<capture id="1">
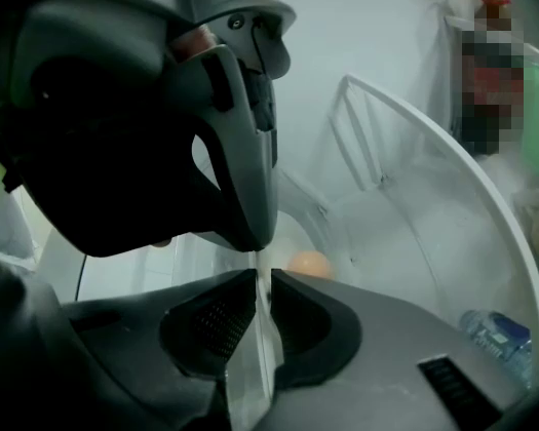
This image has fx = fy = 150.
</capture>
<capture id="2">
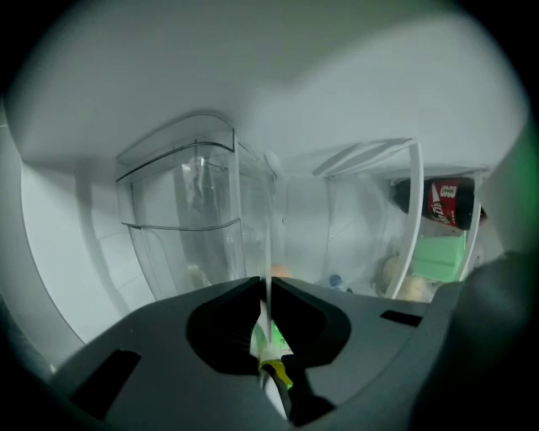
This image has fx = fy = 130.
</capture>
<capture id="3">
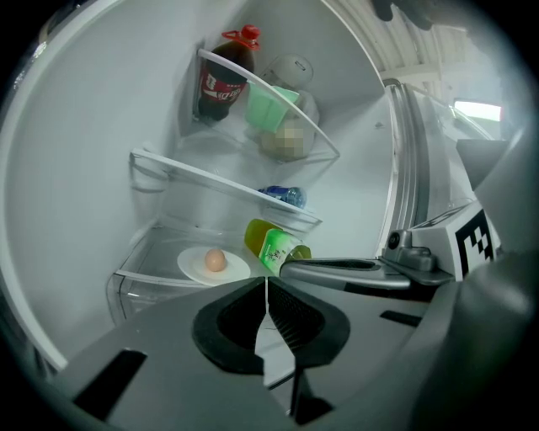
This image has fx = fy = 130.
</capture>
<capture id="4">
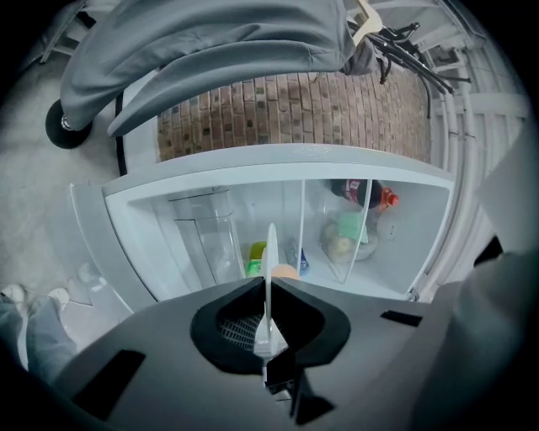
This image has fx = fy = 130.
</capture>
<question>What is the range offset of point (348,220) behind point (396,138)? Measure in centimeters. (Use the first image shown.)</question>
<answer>14.1</answer>
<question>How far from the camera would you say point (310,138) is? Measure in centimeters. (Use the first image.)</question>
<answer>21.0</answer>
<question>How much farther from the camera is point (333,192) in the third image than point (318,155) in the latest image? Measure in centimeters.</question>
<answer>19.6</answer>
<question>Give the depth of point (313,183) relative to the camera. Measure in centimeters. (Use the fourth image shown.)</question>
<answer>55.5</answer>
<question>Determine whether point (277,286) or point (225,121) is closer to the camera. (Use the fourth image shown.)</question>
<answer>point (277,286)</answer>
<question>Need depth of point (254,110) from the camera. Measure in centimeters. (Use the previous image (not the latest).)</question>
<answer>24.8</answer>
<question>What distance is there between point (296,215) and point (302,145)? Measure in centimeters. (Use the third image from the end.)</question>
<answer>26.4</answer>
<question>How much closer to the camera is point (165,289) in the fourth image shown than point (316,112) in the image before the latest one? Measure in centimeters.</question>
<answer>13.9</answer>
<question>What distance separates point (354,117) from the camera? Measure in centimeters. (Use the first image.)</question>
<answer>18.2</answer>
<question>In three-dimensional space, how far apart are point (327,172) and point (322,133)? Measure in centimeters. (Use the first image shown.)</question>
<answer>8.6</answer>
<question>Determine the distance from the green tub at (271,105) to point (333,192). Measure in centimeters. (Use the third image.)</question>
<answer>26.3</answer>
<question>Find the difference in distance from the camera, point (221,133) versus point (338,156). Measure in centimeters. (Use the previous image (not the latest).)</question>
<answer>7.4</answer>
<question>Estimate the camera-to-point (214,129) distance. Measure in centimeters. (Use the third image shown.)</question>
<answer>37.6</answer>
